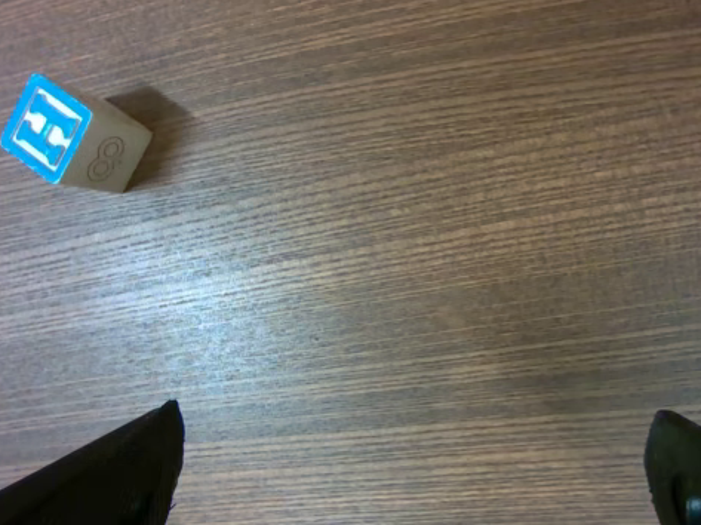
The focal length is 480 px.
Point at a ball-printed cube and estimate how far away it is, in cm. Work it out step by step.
Location: (71, 137)
Edge pixels: (53, 182), (95, 98)
Span in pixels = sqrt((95 - 53)^2 + (182 - 98)^2) = 94 px
Actual span ≈ 3.4 cm
Distance from the camera = focal length * actual span / span in pixels = 480 * 3.4 / 94 = 17.4 cm
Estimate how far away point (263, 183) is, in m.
0.190
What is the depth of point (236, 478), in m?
0.193
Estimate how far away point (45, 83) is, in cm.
17.3
